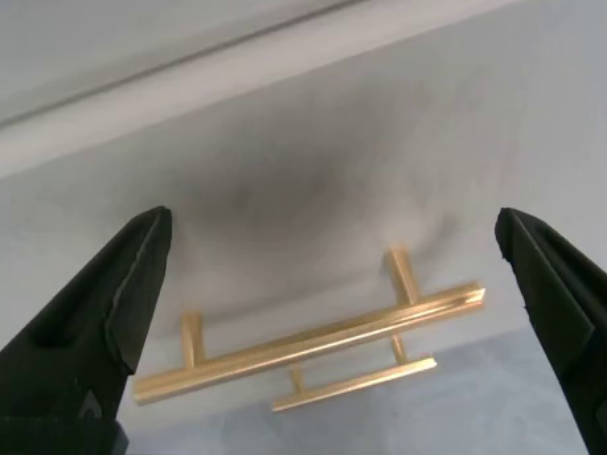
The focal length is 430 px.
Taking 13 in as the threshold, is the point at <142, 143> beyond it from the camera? no
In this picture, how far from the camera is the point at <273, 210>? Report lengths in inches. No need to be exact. about 7 in
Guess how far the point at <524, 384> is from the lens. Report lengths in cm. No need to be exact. about 48 cm
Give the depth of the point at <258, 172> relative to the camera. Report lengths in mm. about 171 mm
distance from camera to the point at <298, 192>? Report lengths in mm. about 182 mm
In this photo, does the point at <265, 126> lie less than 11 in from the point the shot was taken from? yes
